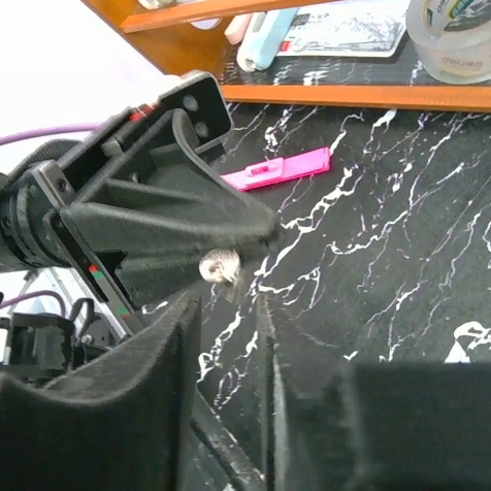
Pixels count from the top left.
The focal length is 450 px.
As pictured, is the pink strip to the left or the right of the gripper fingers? Right
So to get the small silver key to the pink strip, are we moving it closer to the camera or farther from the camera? Farther
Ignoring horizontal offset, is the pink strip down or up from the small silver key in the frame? Up
